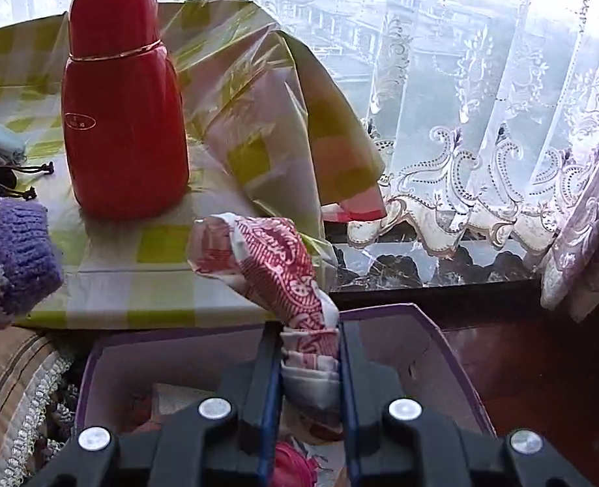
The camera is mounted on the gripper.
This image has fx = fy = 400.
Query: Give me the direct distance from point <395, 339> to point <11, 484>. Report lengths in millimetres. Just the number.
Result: 370
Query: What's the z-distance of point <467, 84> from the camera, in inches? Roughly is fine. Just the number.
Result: 32
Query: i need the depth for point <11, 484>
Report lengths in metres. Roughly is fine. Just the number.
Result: 0.16
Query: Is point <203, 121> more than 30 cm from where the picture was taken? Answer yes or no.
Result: Yes
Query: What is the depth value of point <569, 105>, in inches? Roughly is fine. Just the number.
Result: 33
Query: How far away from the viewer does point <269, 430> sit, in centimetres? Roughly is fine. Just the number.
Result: 8
